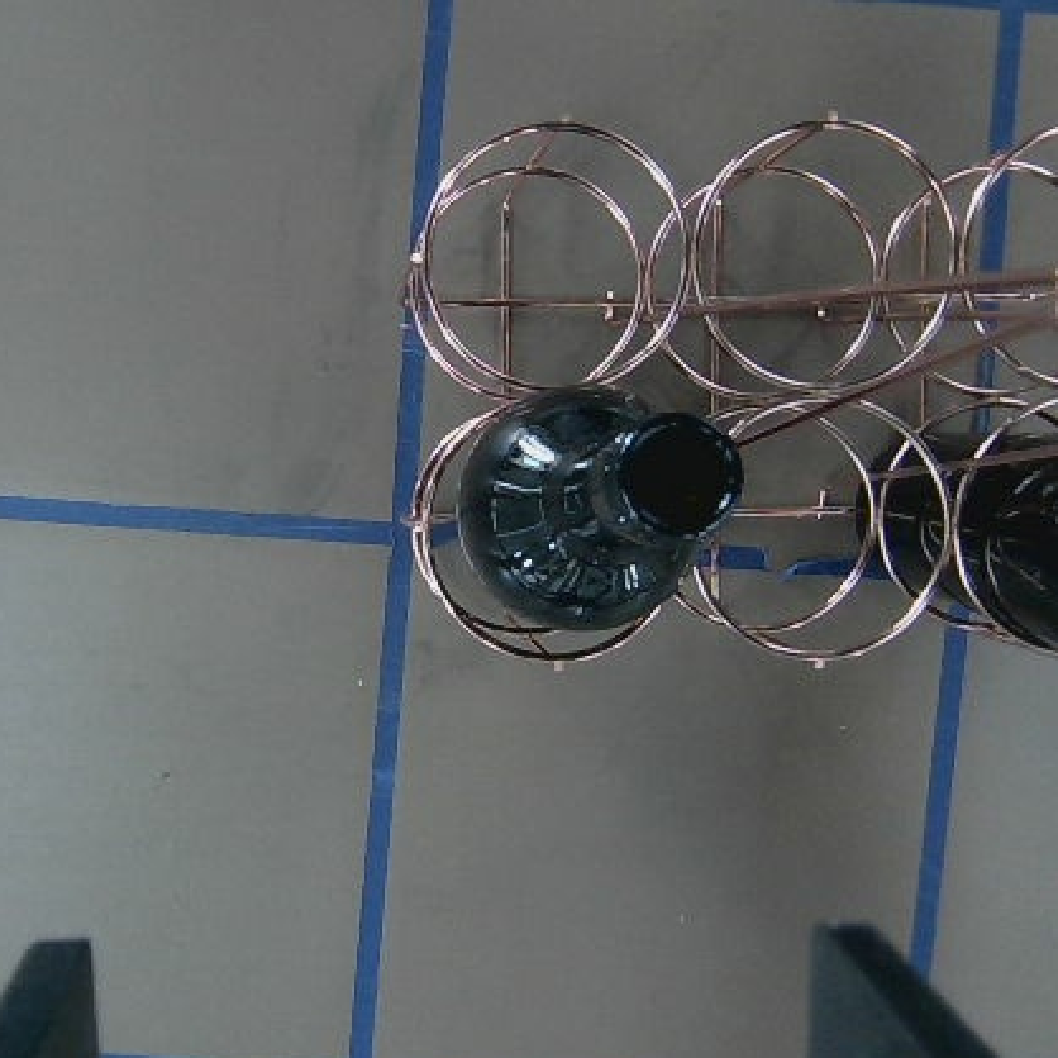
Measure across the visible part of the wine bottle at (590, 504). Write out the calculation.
Real span ~ 6.9 cm
Edges: (486, 431), (685, 570)
Span in the image = sqrt((685 - 486)**2 + (570 - 431)**2) = 243 px
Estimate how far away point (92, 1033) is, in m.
0.146
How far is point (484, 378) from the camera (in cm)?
49.4
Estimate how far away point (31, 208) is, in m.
0.487
